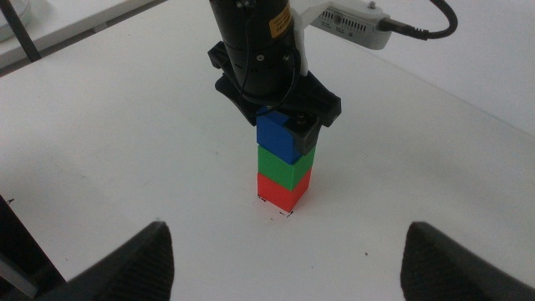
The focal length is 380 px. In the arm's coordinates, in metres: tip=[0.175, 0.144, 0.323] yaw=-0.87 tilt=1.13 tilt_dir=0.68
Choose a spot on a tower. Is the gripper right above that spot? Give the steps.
Tower: pixel (284, 163)
Spot straight below the gripper: below the image
Offset right in the image ≈ 0.019 m
Offset up in the image ≈ 0.223 m
Image right, in the arm's axes = (cos(yaw), sin(yaw)) = (cos(-0.87), sin(-0.87)) = (0.645, -0.764)
Image up, in the arm's axes = (-sin(yaw), cos(yaw)) = (0.764, 0.645)
Move = offset right × image right + offset up × image up = 0.019 × (0.645, -0.764) + 0.223 × (0.764, 0.645) = (0.183, 0.129) m
Target = tip + move = (0.175, 0.144) + (0.183, 0.129) = (0.358, 0.273) m
Length of the move = √(0.183² + 0.129²) = 0.224 m
Lined up (within 0.02 m)? 0.224 ≥ 0.02, so no
